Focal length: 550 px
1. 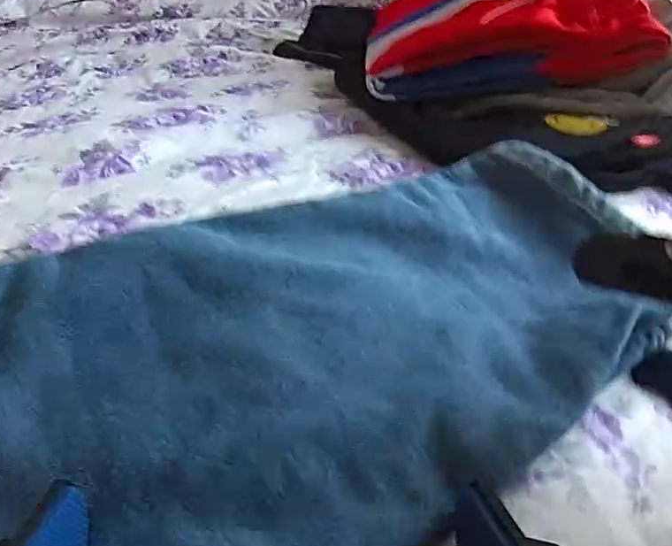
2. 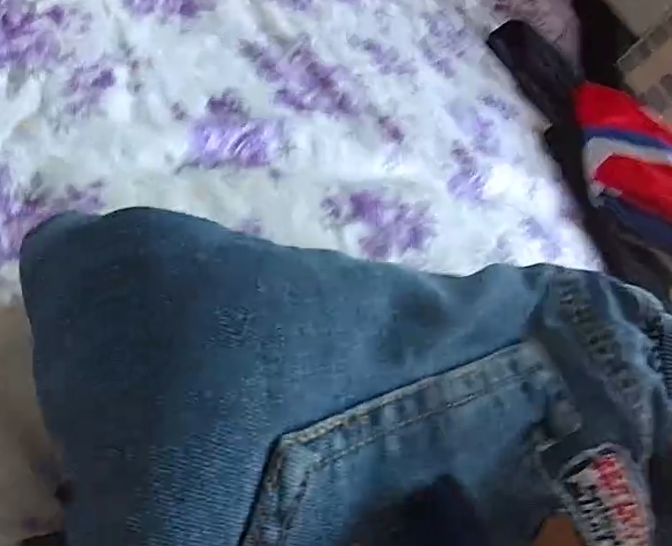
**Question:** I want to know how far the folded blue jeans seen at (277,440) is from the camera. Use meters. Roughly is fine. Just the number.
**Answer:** 0.09

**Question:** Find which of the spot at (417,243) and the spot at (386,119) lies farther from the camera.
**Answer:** spot at (386,119)

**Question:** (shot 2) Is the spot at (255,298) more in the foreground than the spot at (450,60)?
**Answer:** yes

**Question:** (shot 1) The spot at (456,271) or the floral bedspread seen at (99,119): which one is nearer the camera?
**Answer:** spot at (456,271)

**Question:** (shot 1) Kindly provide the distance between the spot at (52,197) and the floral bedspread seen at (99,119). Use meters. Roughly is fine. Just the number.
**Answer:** 0.12

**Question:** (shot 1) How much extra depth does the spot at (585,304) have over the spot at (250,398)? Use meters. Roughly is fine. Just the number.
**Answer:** 0.05

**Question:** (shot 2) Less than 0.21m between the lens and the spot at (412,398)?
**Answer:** yes

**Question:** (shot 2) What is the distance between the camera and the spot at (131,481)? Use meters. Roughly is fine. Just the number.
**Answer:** 0.08

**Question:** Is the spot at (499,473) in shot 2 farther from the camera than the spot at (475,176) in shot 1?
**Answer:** no

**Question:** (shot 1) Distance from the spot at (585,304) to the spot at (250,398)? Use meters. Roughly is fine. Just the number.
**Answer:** 0.12

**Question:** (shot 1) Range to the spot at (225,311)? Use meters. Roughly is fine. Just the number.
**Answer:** 0.15

